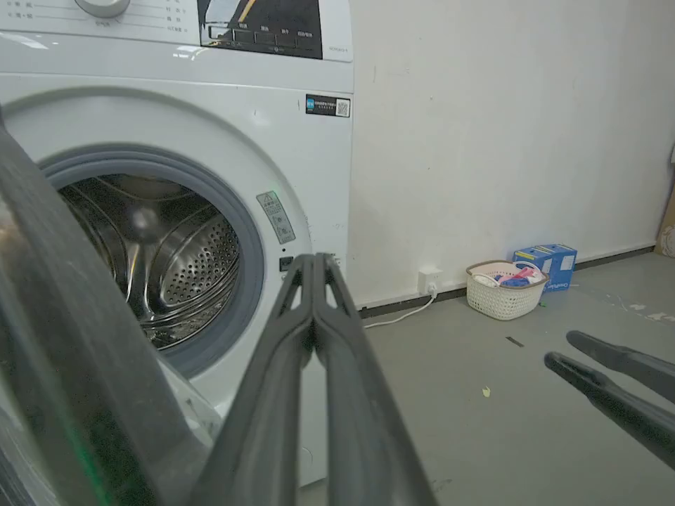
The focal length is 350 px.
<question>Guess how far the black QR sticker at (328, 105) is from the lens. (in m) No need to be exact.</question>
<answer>0.45</answer>
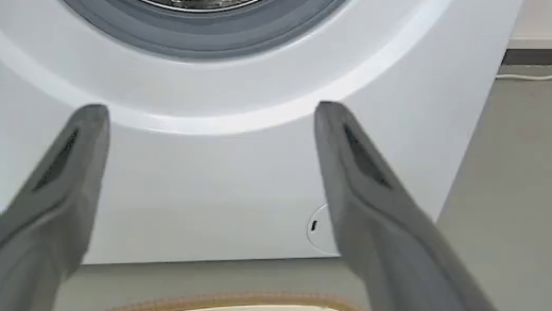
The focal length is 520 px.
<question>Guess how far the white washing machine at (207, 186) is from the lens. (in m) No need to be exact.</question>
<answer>0.58</answer>
